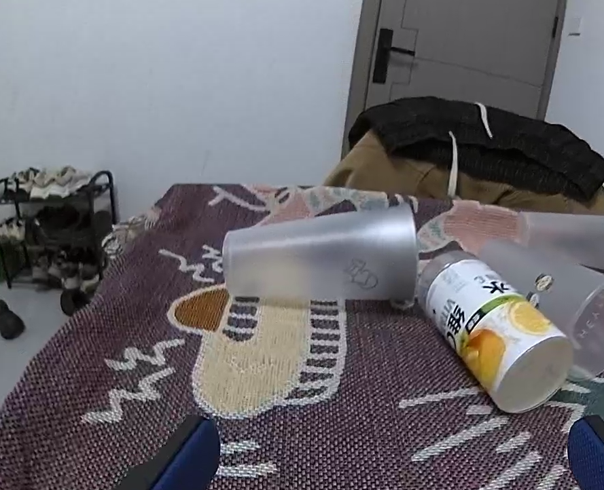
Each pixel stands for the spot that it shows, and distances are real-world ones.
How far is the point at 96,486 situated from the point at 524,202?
2.451ft

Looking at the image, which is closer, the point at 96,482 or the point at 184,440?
the point at 184,440

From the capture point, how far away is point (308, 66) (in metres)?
1.595

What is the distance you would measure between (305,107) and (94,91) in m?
0.954

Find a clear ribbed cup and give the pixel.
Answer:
[578, 307]

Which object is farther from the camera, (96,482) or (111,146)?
(111,146)

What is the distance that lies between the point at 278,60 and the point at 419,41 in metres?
0.568

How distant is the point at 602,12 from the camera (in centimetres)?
113.8

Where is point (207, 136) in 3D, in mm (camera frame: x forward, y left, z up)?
(1709, 411, 461)

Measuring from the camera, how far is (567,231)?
44.0 cm

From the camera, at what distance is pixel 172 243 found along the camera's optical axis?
1.350ft

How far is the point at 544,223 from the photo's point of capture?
1.473 feet

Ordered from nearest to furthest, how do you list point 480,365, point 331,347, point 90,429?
point 90,429 → point 480,365 → point 331,347

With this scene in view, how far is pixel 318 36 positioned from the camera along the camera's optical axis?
1.543 m

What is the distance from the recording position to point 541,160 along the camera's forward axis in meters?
0.664

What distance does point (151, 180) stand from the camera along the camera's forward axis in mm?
1777

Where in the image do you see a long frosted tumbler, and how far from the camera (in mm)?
(585, 235), 434 mm

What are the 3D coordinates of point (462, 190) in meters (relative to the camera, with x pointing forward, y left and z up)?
(0.703, -0.280, 0.102)

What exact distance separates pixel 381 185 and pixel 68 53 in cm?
167.5

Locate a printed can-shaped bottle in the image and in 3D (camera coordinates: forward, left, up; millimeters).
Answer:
[493, 334], at (229, -114, -53)
